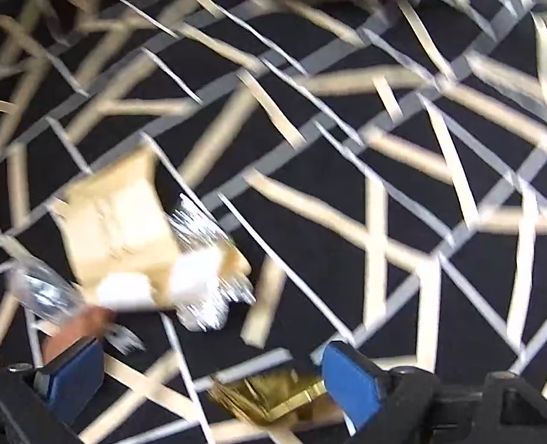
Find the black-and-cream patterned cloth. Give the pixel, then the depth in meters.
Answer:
(431, 143), 0.265 meters

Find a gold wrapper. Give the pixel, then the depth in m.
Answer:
[271,394], 0.189 m

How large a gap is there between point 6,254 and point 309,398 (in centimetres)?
20.4

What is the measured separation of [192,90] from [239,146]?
0.06m

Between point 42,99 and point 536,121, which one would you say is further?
point 42,99

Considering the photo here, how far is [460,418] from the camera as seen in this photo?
0.07 metres

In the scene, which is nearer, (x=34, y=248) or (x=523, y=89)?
(x=34, y=248)

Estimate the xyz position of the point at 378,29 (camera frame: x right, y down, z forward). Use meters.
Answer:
(0.083, -0.146, 0.312)

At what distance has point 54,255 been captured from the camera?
0.802 feet

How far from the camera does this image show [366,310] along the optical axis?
0.22 meters

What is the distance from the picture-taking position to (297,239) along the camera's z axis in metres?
0.24

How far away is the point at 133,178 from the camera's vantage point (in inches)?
9.35

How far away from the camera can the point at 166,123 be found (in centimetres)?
28.0

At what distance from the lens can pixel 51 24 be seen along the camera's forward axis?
1.064ft

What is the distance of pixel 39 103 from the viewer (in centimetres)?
30.0

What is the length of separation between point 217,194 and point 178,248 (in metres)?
0.05

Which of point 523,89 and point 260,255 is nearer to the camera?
point 260,255

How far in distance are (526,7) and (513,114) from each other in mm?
96

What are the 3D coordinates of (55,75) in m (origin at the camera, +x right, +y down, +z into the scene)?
(-0.171, -0.120, 0.313)
